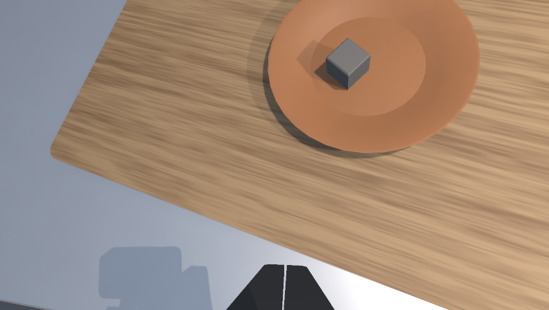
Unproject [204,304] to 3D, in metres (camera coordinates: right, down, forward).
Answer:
(-0.072, 0.154, 0.341)

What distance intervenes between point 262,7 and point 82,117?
0.277 metres

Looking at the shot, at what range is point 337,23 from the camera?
0.396 m

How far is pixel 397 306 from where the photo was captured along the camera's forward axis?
30.7cm

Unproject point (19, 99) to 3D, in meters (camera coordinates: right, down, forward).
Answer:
(-0.361, -0.079, 0.470)

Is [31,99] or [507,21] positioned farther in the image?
[31,99]

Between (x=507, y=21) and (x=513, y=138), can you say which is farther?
(x=507, y=21)

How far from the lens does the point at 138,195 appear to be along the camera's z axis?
0.391 m

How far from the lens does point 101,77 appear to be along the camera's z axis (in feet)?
1.472

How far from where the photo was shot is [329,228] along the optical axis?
336mm

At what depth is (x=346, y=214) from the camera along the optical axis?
33.7 cm

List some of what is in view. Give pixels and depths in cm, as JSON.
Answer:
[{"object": "cube", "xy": [348, 63], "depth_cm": 34.3}, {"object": "plate", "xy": [399, 75], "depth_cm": 36.4}]

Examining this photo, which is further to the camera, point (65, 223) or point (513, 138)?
point (65, 223)

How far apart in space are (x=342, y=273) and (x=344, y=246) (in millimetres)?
26

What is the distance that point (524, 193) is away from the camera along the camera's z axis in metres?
0.311

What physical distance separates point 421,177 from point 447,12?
0.600ft

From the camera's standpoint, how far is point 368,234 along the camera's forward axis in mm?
327

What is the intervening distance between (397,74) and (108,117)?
0.358m
